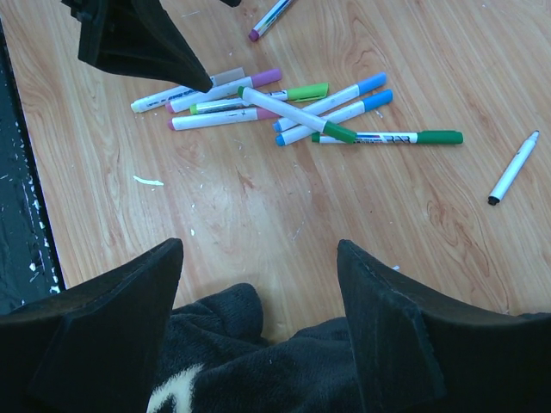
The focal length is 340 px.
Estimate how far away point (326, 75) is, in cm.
34.6
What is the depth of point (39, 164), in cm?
35.3
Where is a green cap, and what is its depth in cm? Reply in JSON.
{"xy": [311, 92], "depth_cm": 33.4}
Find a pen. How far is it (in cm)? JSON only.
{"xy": [253, 96], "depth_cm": 32.3}
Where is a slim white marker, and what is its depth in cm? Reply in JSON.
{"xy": [513, 168], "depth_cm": 30.8}
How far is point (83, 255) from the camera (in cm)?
33.1
